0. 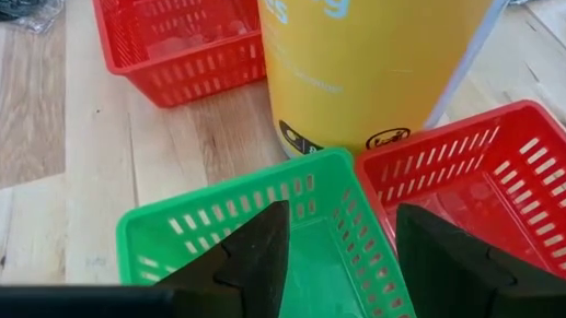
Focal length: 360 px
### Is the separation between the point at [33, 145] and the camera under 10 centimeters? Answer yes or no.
No.

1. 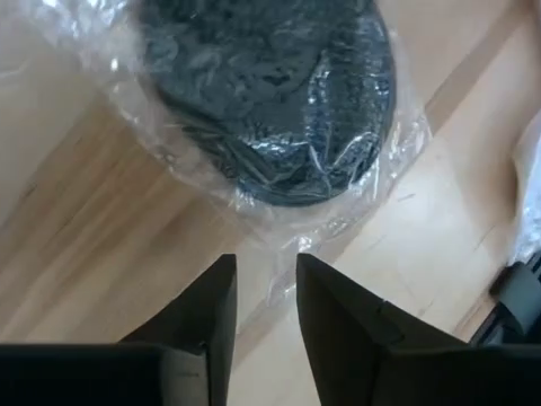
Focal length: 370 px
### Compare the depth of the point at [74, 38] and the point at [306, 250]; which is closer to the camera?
The point at [74, 38].

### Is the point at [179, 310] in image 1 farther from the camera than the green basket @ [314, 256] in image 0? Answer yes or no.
No.

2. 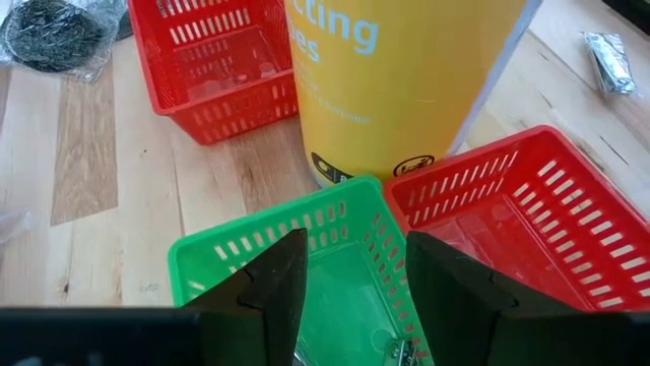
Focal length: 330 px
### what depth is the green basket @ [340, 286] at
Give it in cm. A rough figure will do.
Approx. 20 centimeters.

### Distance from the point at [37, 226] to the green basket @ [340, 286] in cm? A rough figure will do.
Approx. 22 centimeters.

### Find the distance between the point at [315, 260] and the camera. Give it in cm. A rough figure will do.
Approx. 21 centimeters.

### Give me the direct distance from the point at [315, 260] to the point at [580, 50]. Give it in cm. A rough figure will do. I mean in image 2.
Approx. 32 centimeters.

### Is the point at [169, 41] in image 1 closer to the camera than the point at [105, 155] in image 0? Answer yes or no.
Yes.

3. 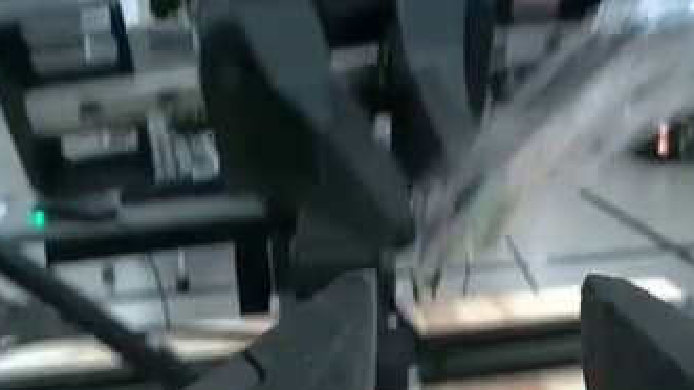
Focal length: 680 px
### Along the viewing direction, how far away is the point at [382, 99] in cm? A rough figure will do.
Approx. 20 centimeters.

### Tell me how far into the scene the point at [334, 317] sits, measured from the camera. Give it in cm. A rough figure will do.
Approx. 9 centimeters.

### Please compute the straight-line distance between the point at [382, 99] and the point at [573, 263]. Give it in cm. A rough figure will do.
Approx. 320 centimeters.

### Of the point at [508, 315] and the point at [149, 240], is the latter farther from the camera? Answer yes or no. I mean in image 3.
Yes.

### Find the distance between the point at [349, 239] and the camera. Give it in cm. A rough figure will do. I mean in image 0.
Approx. 19 centimeters.

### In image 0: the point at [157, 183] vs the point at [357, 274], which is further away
The point at [157, 183].

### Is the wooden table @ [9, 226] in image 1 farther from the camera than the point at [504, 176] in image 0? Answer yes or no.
No.

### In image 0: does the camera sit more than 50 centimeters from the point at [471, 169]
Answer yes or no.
No.

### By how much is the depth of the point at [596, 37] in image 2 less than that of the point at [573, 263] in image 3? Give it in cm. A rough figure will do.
288 centimeters.

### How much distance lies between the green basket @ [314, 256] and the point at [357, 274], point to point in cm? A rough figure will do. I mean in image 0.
Approx. 3 centimeters.

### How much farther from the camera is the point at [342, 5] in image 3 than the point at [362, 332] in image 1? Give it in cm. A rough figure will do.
13 centimeters.

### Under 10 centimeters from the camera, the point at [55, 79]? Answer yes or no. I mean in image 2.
No.

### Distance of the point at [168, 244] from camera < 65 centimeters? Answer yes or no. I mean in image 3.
No.

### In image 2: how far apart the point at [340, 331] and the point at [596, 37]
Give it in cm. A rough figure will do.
Approx. 35 centimeters.

